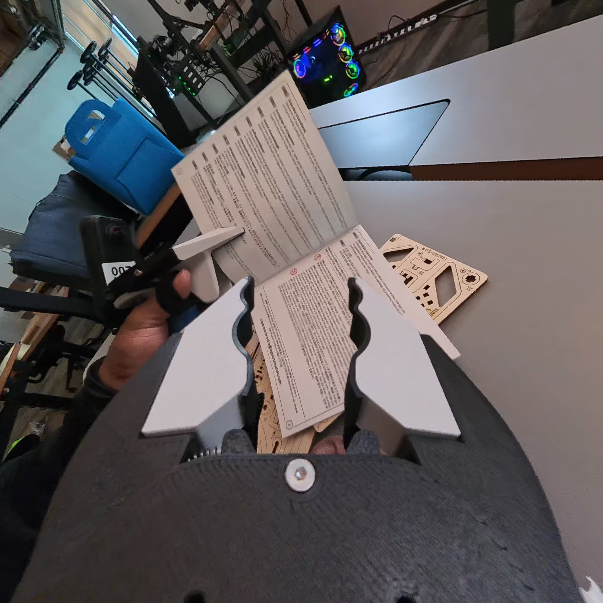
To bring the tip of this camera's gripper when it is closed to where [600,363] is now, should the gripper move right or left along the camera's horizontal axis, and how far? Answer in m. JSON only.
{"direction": "right", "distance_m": 0.154}

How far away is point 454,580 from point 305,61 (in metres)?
2.779

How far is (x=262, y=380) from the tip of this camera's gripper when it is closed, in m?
0.136

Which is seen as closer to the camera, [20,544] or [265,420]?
[265,420]

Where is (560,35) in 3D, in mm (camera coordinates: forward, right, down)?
(234, 239, -245)

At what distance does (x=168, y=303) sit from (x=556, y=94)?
0.377m

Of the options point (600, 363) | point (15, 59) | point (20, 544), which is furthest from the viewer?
point (15, 59)

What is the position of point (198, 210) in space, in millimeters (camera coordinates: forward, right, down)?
(248, -101, -89)

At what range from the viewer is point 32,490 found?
0.890ft

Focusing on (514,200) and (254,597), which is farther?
(514,200)

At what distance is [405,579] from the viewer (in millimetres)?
39

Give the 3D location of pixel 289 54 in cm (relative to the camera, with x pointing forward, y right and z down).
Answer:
(199.7, -9.8, -194.8)

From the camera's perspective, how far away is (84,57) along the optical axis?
13.128ft

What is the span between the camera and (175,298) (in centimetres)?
23.1

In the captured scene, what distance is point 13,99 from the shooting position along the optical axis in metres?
4.341

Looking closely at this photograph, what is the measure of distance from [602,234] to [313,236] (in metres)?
0.202

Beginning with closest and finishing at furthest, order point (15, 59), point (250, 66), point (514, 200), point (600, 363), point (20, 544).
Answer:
point (600, 363), point (514, 200), point (20, 544), point (250, 66), point (15, 59)

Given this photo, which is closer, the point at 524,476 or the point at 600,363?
the point at 524,476

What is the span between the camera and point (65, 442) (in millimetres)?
271

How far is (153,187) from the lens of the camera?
97.9cm

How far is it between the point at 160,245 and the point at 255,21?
7.261ft

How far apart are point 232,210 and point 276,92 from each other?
10.2 cm

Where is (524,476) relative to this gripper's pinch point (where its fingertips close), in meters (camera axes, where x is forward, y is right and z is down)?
(-0.098, 0.050, 0.053)

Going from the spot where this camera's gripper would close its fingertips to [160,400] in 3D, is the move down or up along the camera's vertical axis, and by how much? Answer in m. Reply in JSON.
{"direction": "down", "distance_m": 0.041}

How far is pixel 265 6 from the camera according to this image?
1999 mm

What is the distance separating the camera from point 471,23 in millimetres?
1599

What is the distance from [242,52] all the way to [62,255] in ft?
9.135
